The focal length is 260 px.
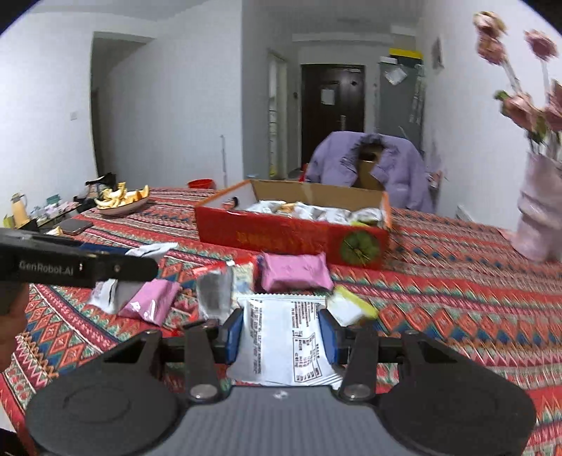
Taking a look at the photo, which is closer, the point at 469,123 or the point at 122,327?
the point at 122,327

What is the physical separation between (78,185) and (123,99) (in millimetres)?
1756

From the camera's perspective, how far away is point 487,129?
2.707ft

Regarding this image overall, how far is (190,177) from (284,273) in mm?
3186

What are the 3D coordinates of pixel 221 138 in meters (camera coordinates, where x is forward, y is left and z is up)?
(2.754, 0.709, 1.320)

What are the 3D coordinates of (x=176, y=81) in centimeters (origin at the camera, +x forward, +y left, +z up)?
(252.8, 130.8, 212.5)

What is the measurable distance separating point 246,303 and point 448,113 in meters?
2.080

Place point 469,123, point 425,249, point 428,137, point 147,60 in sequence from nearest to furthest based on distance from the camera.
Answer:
1. point 425,249
2. point 469,123
3. point 428,137
4. point 147,60

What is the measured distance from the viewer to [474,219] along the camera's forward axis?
1.030 m

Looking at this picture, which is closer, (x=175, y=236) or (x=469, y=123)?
(x=175, y=236)

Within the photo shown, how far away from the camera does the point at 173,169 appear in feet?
10.284

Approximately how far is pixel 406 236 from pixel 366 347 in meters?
0.466

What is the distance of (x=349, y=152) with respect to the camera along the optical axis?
1153mm

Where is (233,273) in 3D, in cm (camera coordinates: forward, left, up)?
(33.0, 6.3, -2.6)

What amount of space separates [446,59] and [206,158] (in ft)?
8.948

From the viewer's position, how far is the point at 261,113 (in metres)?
3.012

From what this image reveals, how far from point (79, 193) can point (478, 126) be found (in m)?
3.358

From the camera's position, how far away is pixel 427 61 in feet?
5.998

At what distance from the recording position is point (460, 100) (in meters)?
1.129

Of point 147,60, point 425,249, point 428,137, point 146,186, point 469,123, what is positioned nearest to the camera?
point 425,249

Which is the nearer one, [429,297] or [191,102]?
[429,297]

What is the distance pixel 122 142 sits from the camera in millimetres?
3197

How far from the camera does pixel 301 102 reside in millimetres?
4212
